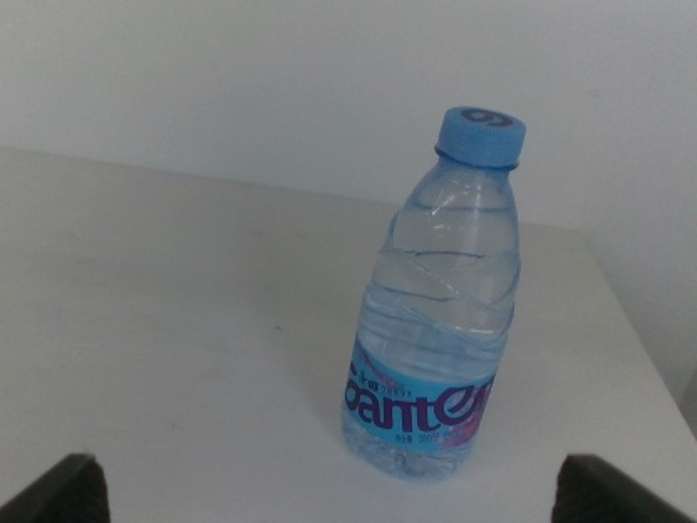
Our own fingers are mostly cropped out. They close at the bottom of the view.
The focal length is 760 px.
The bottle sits 30.0 cm from the camera.
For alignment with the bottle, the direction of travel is right.
